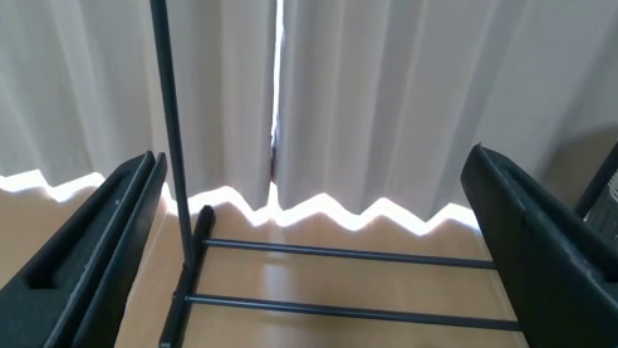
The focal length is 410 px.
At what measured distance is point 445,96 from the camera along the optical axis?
88.0 centimetres

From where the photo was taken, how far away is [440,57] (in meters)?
0.842

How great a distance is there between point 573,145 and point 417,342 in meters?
0.559

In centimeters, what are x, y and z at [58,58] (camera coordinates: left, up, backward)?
(56.9, 26.3, -89.5)

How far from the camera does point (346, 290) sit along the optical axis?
925mm

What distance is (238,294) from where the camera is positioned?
2.932 feet

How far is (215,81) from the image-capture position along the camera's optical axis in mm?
912

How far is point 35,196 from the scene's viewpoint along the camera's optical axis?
1.069 metres

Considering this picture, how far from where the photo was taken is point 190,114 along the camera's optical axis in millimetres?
927

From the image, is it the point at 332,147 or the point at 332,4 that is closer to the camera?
the point at 332,4

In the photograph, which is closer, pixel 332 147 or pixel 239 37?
pixel 239 37

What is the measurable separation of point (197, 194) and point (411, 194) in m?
0.554

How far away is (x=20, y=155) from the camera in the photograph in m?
1.050

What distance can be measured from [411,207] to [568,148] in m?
0.370

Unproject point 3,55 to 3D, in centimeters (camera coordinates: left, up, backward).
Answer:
(67.1, 25.9, -85.6)

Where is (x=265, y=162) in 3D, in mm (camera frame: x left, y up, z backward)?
(107, 29, -992)

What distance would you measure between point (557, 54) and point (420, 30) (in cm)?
26.9

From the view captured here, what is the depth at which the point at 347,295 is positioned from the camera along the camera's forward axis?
2.999 ft

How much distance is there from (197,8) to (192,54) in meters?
0.094

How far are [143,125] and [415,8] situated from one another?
0.665 metres

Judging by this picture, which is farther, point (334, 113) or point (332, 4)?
point (334, 113)
